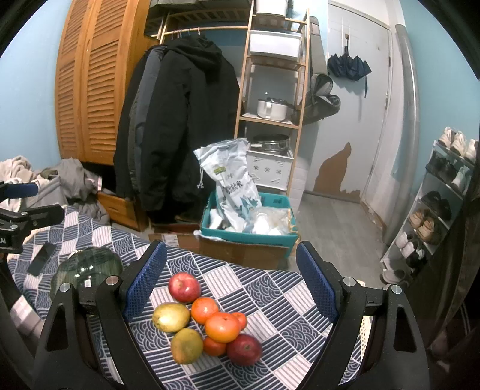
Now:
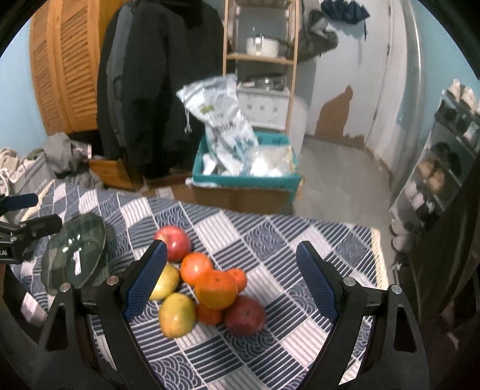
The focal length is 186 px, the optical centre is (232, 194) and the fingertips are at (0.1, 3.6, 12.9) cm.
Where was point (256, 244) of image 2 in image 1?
[256, 294]
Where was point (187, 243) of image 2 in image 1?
[198, 289]
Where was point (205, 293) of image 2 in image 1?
[214, 329]
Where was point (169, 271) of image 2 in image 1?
[182, 311]
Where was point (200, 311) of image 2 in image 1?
[206, 344]
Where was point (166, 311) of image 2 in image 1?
[178, 341]
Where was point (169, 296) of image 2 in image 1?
[181, 330]
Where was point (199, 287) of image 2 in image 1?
[206, 323]
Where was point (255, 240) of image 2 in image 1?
[255, 290]
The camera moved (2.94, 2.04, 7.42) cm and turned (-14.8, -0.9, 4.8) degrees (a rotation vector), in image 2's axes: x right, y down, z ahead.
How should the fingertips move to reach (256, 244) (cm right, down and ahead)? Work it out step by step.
Same point in image 1: (256, 294)
Lens distortion: too large to triangulate
Estimated depth ≈ 37.6 cm
Right of the camera ≈ 5.2 cm
Down from the camera ≈ 10.6 cm
From the fingertips = (right, down, depth) - fingertips = (5.2, 10.6, 37.6) - (0.1, 3.6, 12.9) = (5.1, 7.0, 24.7) cm
If I closed now, would that point be between the fingertips? no
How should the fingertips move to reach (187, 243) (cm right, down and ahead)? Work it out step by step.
Same point in image 1: (198, 289)
Lens distortion: significant, but it mostly cancels in the depth
With the camera's turn undone = (198, 289) rotated by (14.8, 0.9, -4.8) degrees = (209, 236)
Parallax in x = 209 - 187 = 22 px
Pixels from centre = 209 - 232 = -23 px
Depth = (focal length × move right - pixels from centre × move ahead) / parallax = (186 × 2.94 - (-23) × 7.42) / 22 = (546.84 - (-170.66)) / 22 = 717.5 / 22 = 32.6 cm
Right of the camera ≈ -8.2 cm
Down from the camera ≈ 9.1 cm
From the fingertips = (right, down, depth) - fingertips = (-8.2, 9.1, 32.6) - (0.1, 3.6, 12.9) = (-8.3, 5.5, 19.7) cm
If I closed now, would that point be between the fingertips? no
